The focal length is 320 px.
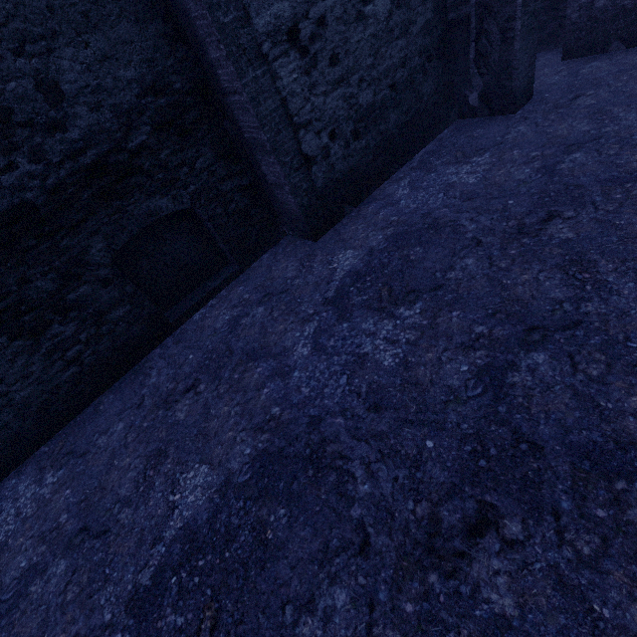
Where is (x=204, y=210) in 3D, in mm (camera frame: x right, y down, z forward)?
(-1693, -1604, 4730)

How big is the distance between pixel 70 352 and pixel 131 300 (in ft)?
3.30

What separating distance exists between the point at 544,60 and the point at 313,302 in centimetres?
756

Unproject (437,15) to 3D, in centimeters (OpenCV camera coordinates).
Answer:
(194, -494, 520)

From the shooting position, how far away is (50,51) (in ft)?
10.5

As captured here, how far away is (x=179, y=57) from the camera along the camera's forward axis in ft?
12.8

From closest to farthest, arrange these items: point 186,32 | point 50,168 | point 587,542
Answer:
point 587,542 < point 50,168 < point 186,32

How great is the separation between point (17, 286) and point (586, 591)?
556 cm

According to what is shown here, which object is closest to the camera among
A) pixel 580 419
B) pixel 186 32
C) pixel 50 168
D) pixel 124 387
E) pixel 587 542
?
pixel 587 542

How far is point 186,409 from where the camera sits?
3.78 meters

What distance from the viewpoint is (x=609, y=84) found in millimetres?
5082

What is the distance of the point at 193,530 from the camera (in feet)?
9.02

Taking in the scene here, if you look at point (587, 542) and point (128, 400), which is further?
point (128, 400)

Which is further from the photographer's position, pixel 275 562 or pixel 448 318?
pixel 448 318

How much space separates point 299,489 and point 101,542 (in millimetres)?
2059

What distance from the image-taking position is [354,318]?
373cm

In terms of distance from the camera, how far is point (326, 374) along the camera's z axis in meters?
3.33

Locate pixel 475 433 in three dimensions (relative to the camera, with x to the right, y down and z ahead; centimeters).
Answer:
(119, 87, 242)

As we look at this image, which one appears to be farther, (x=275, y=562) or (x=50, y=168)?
(x=50, y=168)

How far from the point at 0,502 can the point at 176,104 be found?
5.43 meters

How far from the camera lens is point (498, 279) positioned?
3.32 m

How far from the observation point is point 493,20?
16.3ft

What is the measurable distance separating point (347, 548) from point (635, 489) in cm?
181
